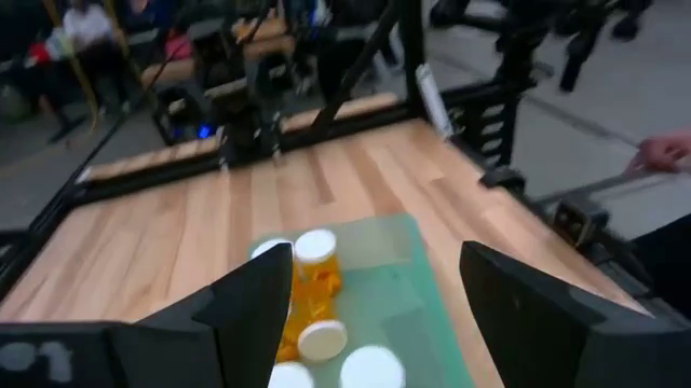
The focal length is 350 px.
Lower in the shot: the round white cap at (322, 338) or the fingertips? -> the round white cap at (322, 338)
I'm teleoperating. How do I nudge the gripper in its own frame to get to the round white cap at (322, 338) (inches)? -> left by 1.4; down by 7.0; forward by 6.4
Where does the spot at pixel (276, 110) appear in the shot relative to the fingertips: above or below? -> above
